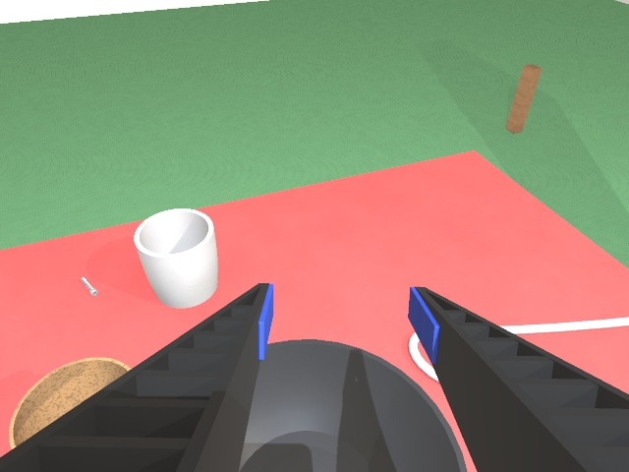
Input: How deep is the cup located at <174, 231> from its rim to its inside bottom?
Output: 43 mm
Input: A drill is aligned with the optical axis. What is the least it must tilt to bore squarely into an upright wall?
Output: 40°
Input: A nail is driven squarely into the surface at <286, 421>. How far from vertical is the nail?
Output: 37°
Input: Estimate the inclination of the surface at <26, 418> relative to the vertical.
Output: 1°
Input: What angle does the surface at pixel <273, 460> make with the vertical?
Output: 89°
